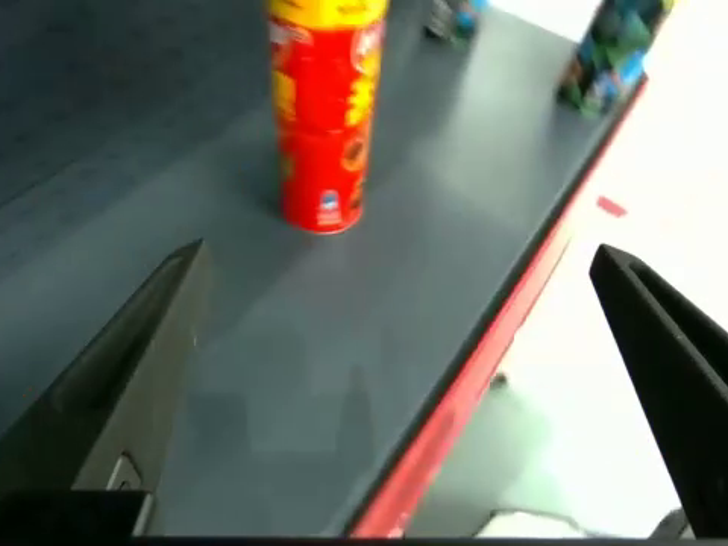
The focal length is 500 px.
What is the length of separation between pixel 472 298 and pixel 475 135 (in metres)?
0.195

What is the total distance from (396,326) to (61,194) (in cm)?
26.5

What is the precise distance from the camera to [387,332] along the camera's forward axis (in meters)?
0.354

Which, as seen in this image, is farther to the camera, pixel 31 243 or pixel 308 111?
pixel 31 243

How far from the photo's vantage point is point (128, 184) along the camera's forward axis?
413 mm

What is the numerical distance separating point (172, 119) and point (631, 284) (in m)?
0.401

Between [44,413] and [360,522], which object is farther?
[360,522]

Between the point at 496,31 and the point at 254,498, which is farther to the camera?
the point at 496,31

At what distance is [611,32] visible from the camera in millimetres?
465

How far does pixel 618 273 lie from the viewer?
0.116m

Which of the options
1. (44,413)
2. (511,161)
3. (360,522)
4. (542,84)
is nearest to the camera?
(44,413)

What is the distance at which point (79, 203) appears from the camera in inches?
15.13

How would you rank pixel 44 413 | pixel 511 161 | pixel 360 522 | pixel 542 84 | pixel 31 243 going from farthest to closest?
1. pixel 542 84
2. pixel 511 161
3. pixel 31 243
4. pixel 360 522
5. pixel 44 413

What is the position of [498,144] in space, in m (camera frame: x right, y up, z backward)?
(0.131, 0.125, -0.484)

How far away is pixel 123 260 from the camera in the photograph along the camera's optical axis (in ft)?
1.245

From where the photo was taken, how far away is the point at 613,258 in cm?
11.9

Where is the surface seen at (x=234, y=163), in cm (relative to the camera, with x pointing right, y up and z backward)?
(-11.6, 9.9, -44.9)

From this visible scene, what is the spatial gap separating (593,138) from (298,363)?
374 millimetres

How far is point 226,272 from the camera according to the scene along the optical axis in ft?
1.240

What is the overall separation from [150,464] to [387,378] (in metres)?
0.252

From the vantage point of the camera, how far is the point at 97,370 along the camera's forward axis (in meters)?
0.085

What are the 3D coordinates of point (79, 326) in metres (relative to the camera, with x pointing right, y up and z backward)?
(-0.197, -0.037, -0.345)

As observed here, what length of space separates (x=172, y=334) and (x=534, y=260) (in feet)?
1.161
